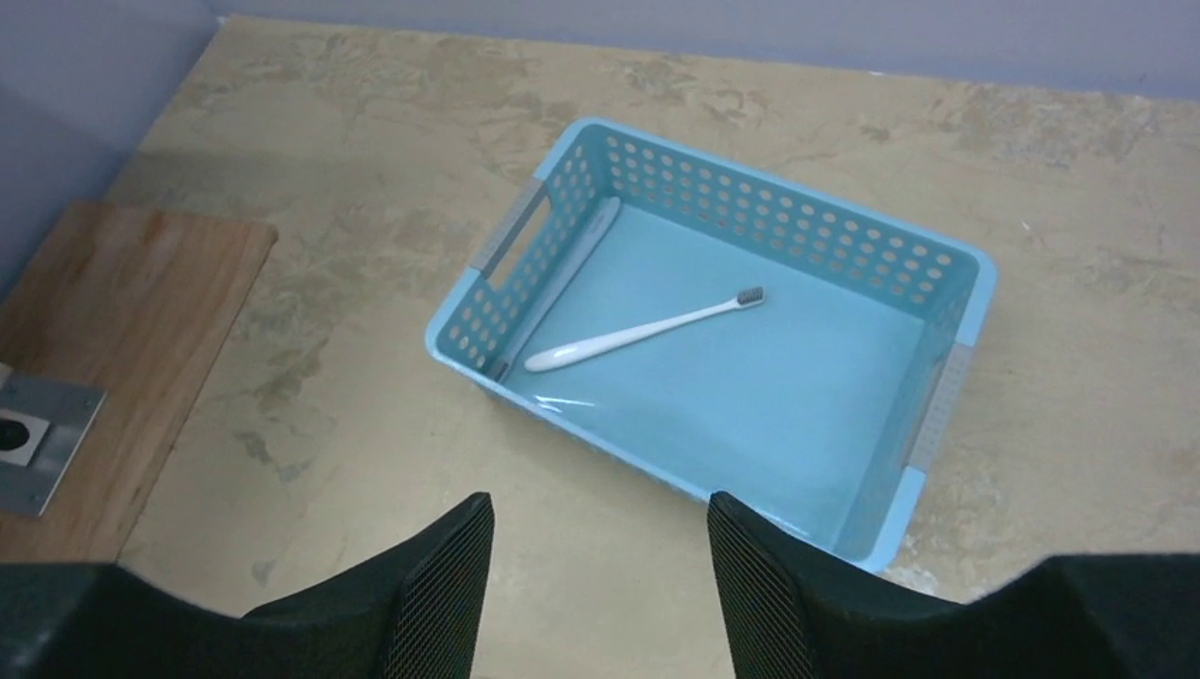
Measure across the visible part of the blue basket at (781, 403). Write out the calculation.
Actual span ≈ 29.5 cm
Edge pixels: (496, 232), (948, 420)
Span in the image = √((948 − 496)² + (420 − 232)²) = 490 px
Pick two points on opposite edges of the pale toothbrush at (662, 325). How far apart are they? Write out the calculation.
Actual span ≈ 18.1 cm
Edge pixels: (526, 367), (763, 295)
Span in the image = √((763 − 526)² + (367 − 295)²) = 248 px
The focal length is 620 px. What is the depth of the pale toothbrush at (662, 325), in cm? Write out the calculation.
Distance from the camera = focal length × actual span ÷ span in the image = 620 × 18.1 ÷ 248 = 45.2 cm
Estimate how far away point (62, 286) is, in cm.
53.6
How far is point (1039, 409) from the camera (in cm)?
40.4
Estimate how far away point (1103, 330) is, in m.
0.420
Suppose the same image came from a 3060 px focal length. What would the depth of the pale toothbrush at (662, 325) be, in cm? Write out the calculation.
Distance from the camera = focal length × actual span ÷ span in the image = 3060 × 18.1 ÷ 248 = 223.3 cm
